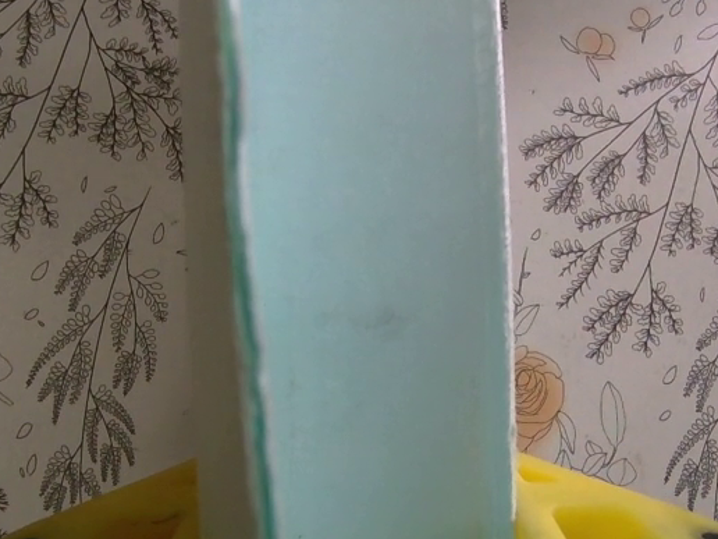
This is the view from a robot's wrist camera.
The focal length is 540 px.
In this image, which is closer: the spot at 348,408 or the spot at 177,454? The spot at 348,408
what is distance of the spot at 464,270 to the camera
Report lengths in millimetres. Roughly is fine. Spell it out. Sixty-eight millimetres
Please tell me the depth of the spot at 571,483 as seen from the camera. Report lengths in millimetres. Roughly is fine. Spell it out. Seventy-five millimetres
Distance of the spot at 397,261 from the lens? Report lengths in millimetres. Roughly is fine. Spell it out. Sixty-seven millimetres
